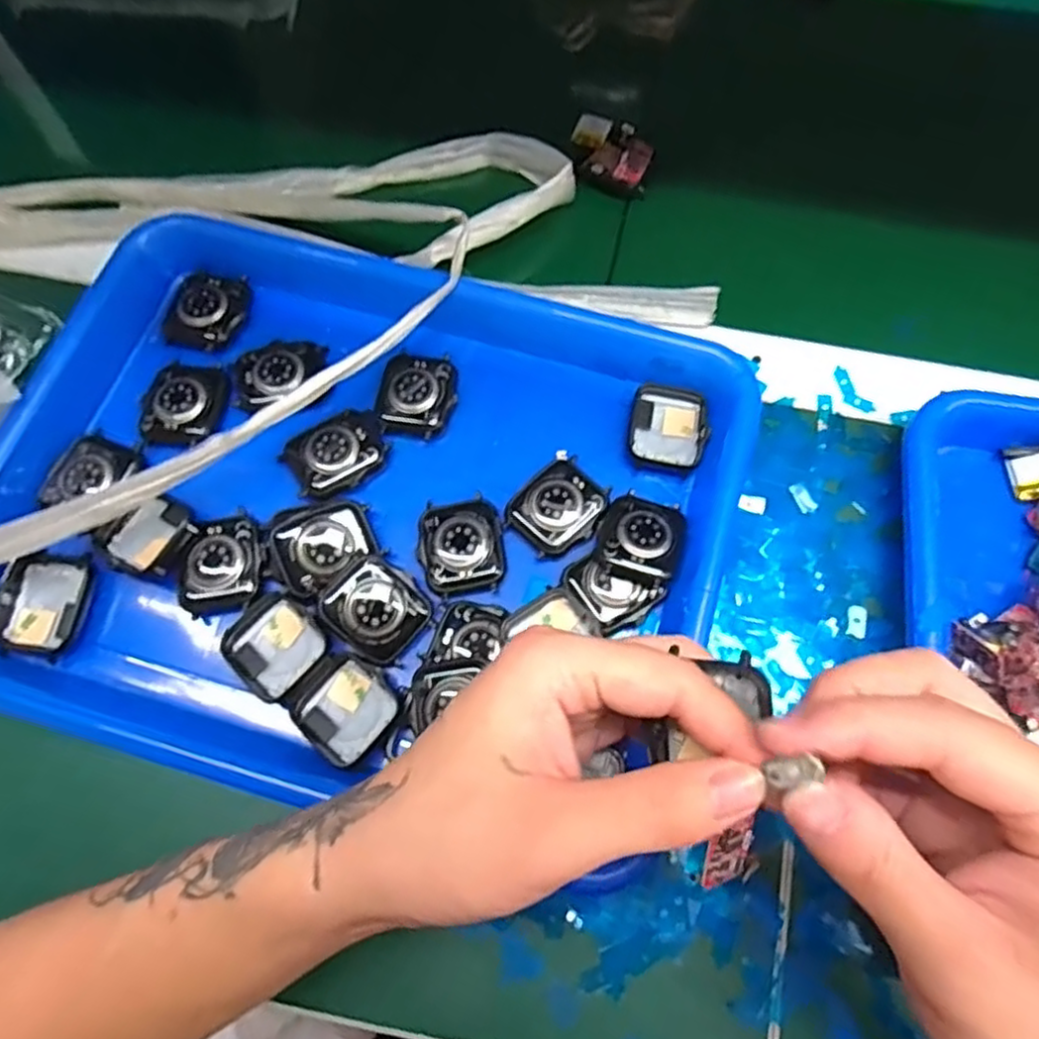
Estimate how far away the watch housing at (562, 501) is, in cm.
33.0
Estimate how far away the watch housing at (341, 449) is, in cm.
33.7
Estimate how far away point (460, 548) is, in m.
0.318
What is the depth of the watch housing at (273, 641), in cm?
30.5
